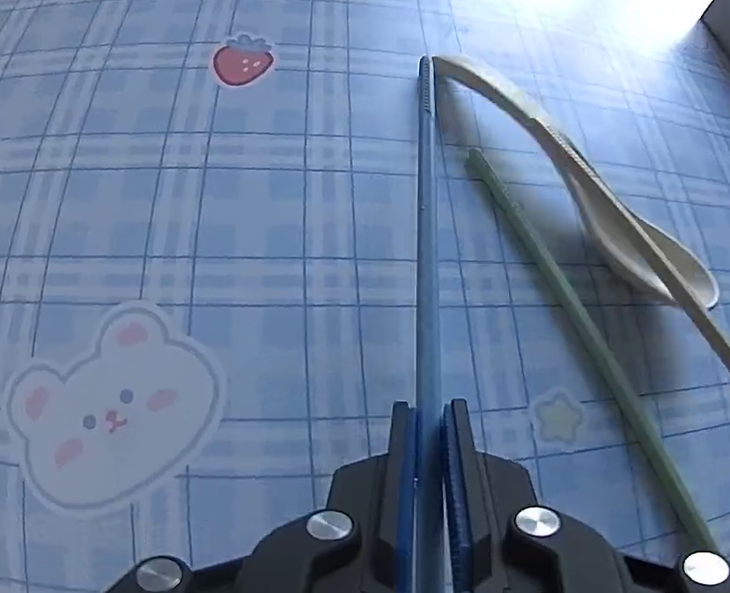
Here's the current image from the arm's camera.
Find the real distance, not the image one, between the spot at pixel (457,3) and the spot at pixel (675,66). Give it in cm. 13.7 centimeters
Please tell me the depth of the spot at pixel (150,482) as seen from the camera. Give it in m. 0.136 meters
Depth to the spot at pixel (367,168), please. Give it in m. 0.189 meters
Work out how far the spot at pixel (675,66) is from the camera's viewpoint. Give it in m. 0.260 meters
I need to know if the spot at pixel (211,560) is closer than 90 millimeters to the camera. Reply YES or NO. NO
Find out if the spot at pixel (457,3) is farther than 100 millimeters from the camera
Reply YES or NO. YES
